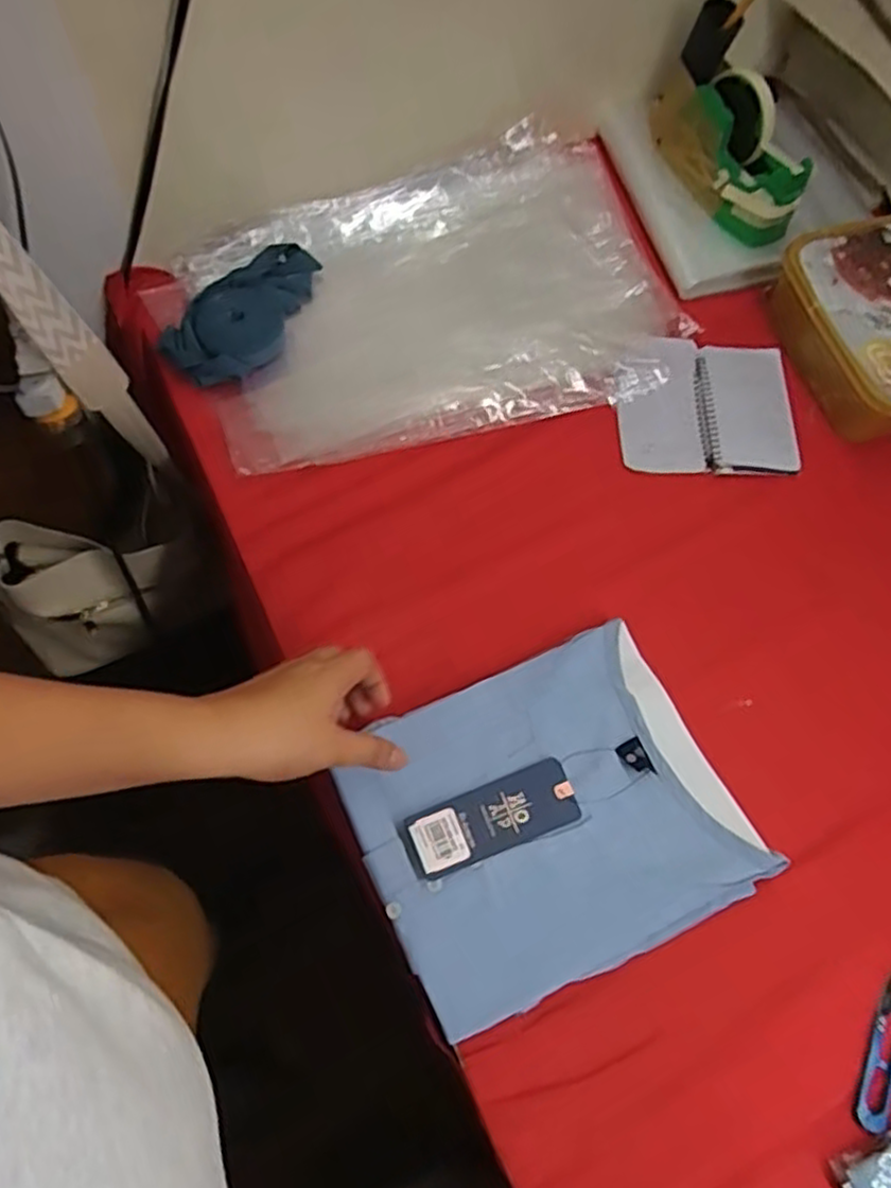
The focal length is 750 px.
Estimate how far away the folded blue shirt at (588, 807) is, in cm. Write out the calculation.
Endpoints: (387, 914), (707, 761)
Real size ≈ 25.4 cm
Apparent size = √((707 - 387)² + (914 - 761)²) = 355 px
Distance from the camera = focal length × real size / apparent size = 750 × 25.4 / 355 = 53.7 cm
